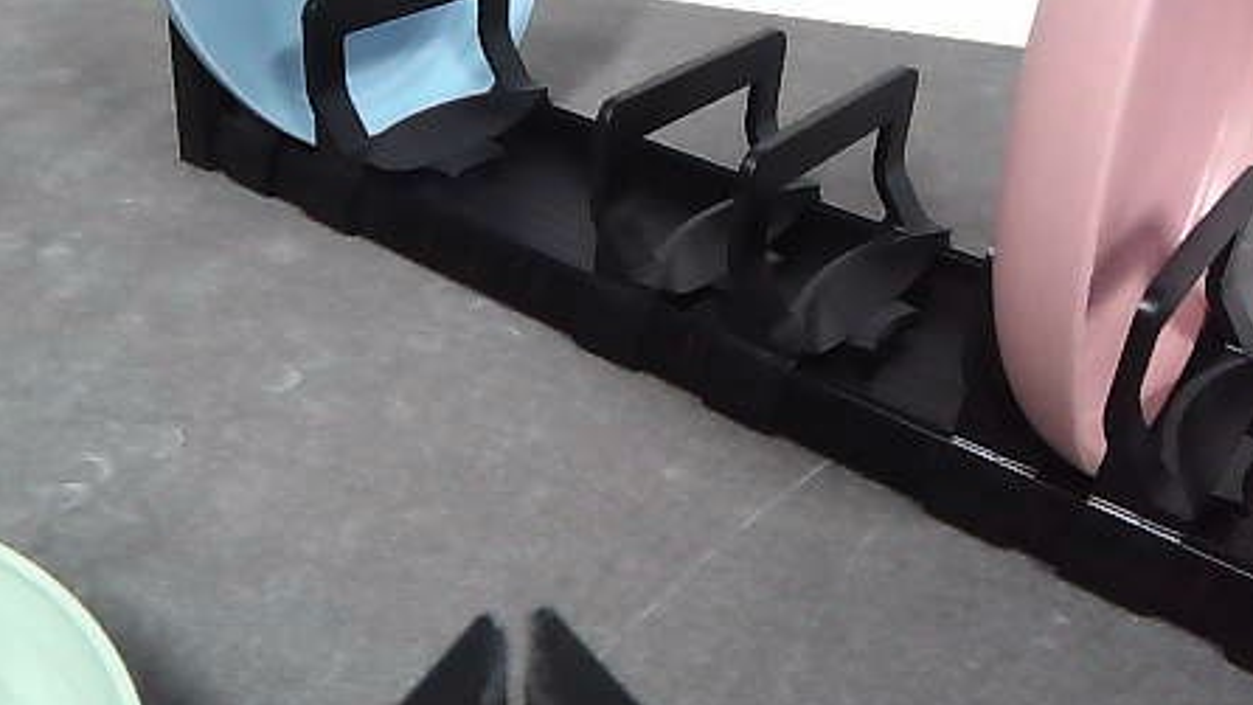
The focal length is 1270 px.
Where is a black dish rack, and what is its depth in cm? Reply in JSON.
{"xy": [827, 327], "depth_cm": 38.0}
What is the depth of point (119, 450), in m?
0.339
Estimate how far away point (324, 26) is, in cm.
43.4
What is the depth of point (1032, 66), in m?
0.254
